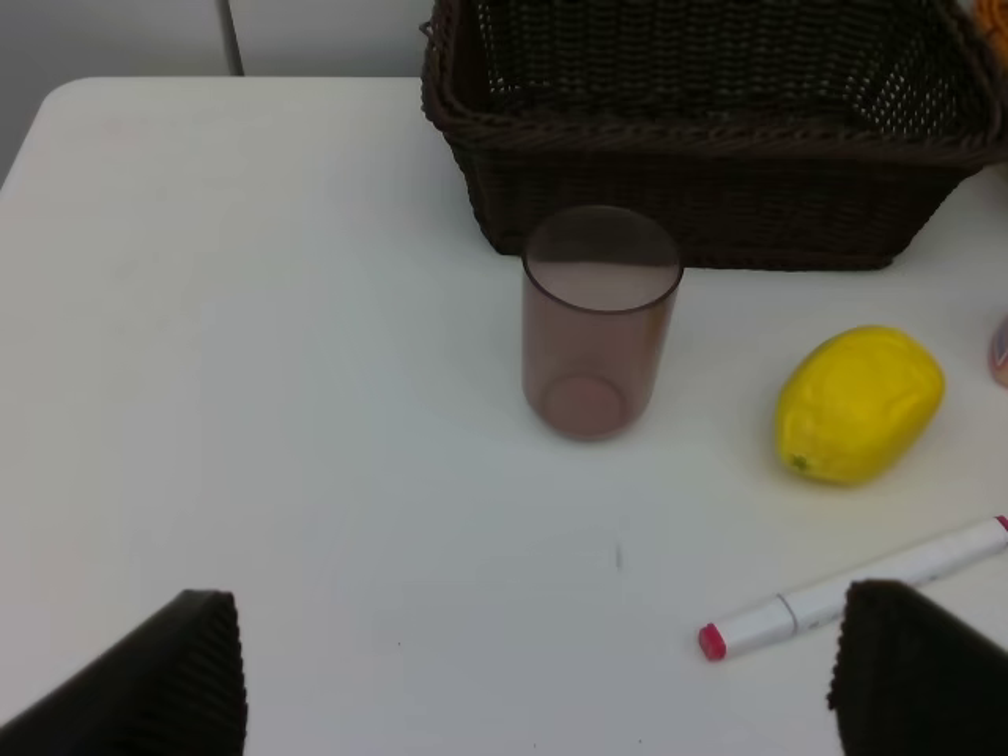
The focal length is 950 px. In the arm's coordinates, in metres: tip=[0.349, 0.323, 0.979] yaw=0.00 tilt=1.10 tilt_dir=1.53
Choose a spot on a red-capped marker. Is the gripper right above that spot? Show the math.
Red-capped marker: at (816, 604)
Going straight down, the gripper lands: below the image
Error right in the image ≈ 0.140 m
Error up in the image ≈ 0.127 m
Image right, in the arm's axes = (cos(yaw), sin(yaw)) = (cos(0.00), sin(0.00)) = (1.000, 0.000)
Image up, in the arm's axes = (-sin(yaw), cos(yaw)) = (0.000, 1.000)
Move = error right × image right + error up × image up = 0.140 × (1.000, 0.000) + 0.127 × (0.000, 1.000) = (0.140, 0.127) m
New position = tip + move = (0.349, 0.323) + (0.140, 0.127) = (0.489, 0.450) m
Length of the move = √(0.140² + 0.127²) = 0.189 m
Lined up (within 0.02 m)? 0.189 ≥ 0.02, so no
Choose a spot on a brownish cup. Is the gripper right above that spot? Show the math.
Brownish cup: at (599, 323)
Going straight down, the gripper lands: below the image
Error right in the image ≈ 0.045 m
Error up in the image ≈ 0.207 m
Image right, in the arm's axes = (cos(yaw), sin(yaw)) = (cos(0.00), sin(0.00)) = (1.000, 0.000)
Image up, in the arm's axes = (-sin(yaw), cos(yaw)) = (0.000, 1.000)
Move = error right × image right + error up × image up = 0.045 × (1.000, 0.000) + 0.207 × (0.000, 1.000) = (0.045, 0.207) m
New position = tip + move = (0.349, 0.323) + (0.045, 0.207) = (0.394, 0.530) m
Length of the move = √(0.045² + 0.207²) = 0.212 m
Lined up (within 0.02 m)? 0.212 ≥ 0.02, so no
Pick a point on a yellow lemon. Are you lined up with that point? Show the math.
Yellow lemon: at (859, 403)
Going straight down, the gripper lands: below the image
Error right in the image ≈ 0.160 m
Error up in the image ≈ 0.198 m
Image right, in the arm's axes = (cos(yaw), sin(yaw)) = (cos(0.00), sin(0.00)) = (1.000, 0.000)
Image up, in the arm's axes = (-sin(yaw), cos(yaw)) = (0.000, 1.000)
Move = error right × image right + error up × image up = 0.160 × (1.000, 0.000) + 0.198 × (0.000, 1.000) = (0.160, 0.198) m
New position = tip + move = (0.349, 0.323) + (0.160, 0.198) = (0.509, 0.521) m
Length of the move = √(0.160² + 0.198²) = 0.255 m
Lined up (within 0.02 m)? 0.255 ≥ 0.02, so no
